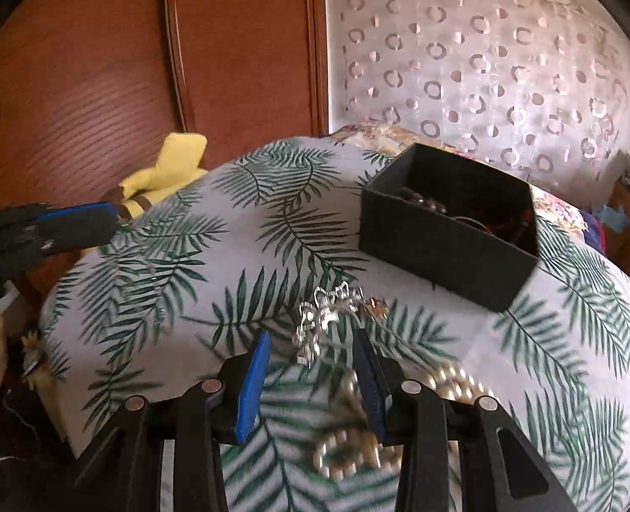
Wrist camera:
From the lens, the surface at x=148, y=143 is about 65.2 centimeters away.
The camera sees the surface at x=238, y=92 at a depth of 81.3 centimeters.
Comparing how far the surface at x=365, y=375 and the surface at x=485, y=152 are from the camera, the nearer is the surface at x=365, y=375.
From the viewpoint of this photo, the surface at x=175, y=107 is 67.0 centimeters away.
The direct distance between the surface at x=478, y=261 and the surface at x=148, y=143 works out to 88.4 centimeters.
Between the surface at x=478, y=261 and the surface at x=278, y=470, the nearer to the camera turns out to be the surface at x=278, y=470.
